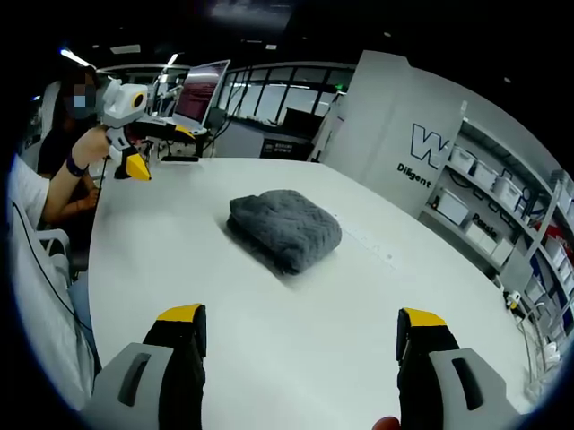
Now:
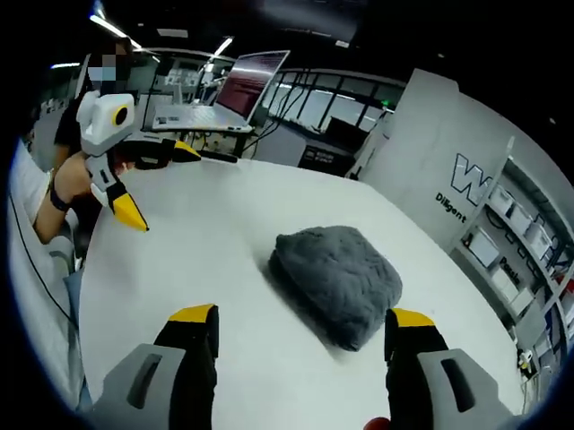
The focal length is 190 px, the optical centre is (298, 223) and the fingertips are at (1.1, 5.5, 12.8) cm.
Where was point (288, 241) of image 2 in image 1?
[237, 202]
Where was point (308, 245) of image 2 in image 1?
[251, 202]
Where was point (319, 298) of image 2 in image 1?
[262, 236]
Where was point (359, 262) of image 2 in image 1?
[297, 212]
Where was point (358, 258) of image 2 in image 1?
[297, 210]
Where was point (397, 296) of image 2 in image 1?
[334, 234]
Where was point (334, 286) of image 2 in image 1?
[272, 226]
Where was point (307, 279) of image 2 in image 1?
[253, 225]
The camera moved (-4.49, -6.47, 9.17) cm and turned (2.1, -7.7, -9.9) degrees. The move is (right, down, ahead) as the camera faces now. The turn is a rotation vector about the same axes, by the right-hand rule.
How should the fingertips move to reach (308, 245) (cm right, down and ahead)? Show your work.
In image 1: (251, 202)
Lens distortion: small
Without the rotation = (251, 202) rotated by (-2.1, 7.7, 9.9) degrees = (281, 204)
Disparity in y = 204 - 245 = -41 px
Pixels from centre = 204 - 223 = -19 px
Depth = (focal length · move down - pixels from centre · move ahead) / disparity = (190 · (-6.47) - (-19) · 9.17) / (-41) = (-1229.3 - (-174.23)) / (-41) = -1055.07 / (-41) = 25.7 cm
Right of the camera = (x - centre x) · depth / focal length = (308 - 298) · 25.7 / 190 = 1.4 cm
Down from the camera = (y - centre y) · depth / focal length = (245 - 223) · 25.7 / 190 = 3.0 cm
Offset = (right, down, depth) - fingertips = (1.4, 3.0, 25.7) - (1.1, 5.5, 12.8) = (0.3, -2.5, 12.9) cm
Between the fingers? no
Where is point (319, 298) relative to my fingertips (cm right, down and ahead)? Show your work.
In image 1: (262, 236)
Lens distortion: too large to triangulate
Estimated depth ≈ 21.3 cm
Right of the camera ≈ 2.5 cm
Down from the camera ≈ 8.9 cm
Offset = (right, down, depth) - fingertips = (2.5, 8.9, 21.3) - (1.1, 5.5, 12.8) = (1.4, 3.4, 8.5) cm
Between the fingers? no
